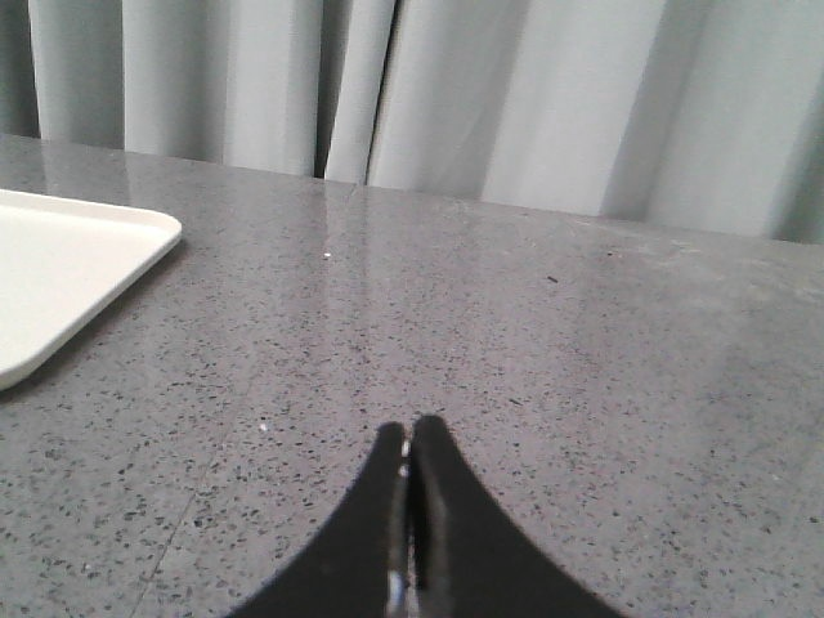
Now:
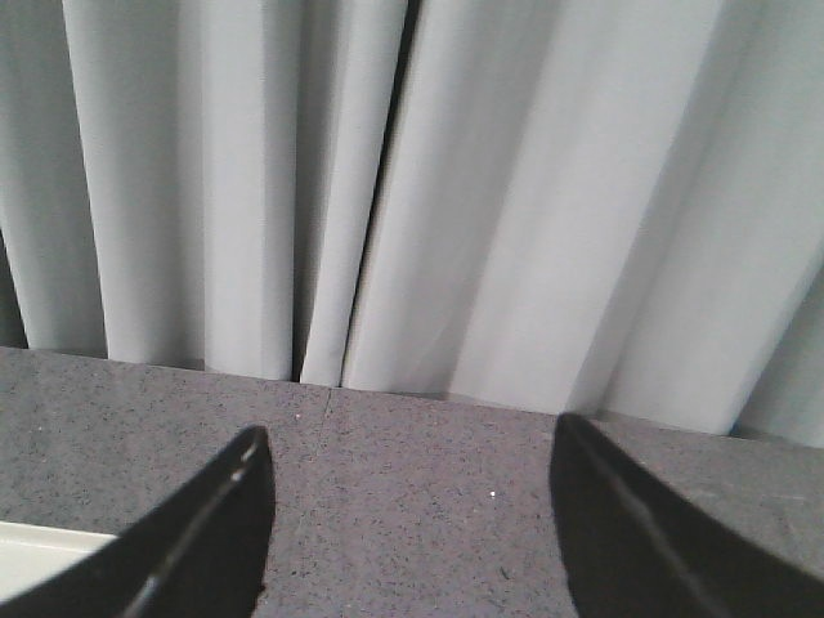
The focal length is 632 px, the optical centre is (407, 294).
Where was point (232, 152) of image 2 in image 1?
out of view
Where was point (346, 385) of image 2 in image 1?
[371, 184]
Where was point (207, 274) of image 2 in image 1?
[233, 50]
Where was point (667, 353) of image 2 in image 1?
[704, 152]
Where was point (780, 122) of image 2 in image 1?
out of view
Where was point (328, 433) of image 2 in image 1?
[353, 203]
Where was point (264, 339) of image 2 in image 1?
[287, 121]
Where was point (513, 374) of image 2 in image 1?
[543, 178]
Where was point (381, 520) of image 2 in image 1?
[412, 247]
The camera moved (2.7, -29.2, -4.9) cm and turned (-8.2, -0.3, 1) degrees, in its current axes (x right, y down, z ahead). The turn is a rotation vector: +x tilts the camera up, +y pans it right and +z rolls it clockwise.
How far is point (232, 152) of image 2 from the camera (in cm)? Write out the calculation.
Same point in image 1: out of view, so can't triangulate
Depth by eye ≈ 53.3 cm
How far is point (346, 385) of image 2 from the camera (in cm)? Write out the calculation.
Same point in image 1: (371, 184)
Lens distortion: small
Without the rotation = (371, 184) rotated by (8.2, 0.3, -1) degrees = (370, 88)
Shift in y = 88 − 385 = -297 px
Pixels from centre = 88 − 294 = -206 px
Depth = (focal length × move down − pixels from centre × move ahead) ÷ shift = (632 × (-29.2) − (-206) × (-4.9)) ÷ (-297) = (-18454.4 − 1009.4) ÷ (-297) = -19463.8 ÷ (-297) = 65.5 cm
